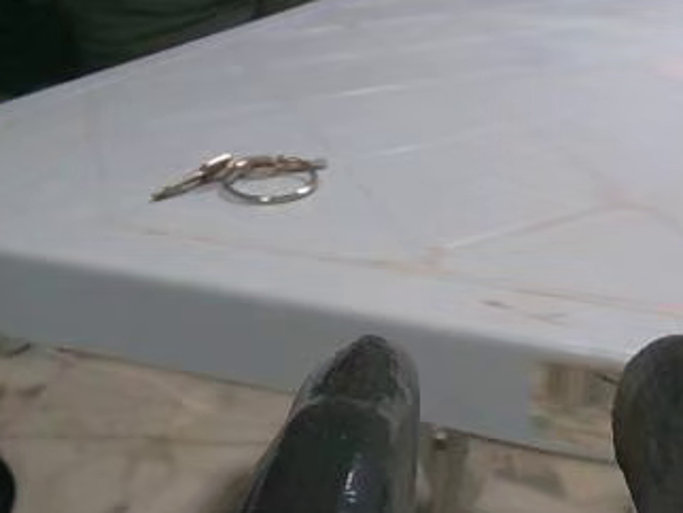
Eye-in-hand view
Prompt: Can you measure the keys at pixel (247,179) to the spot at pixel (41,289) (cm)?
Response: 10.7

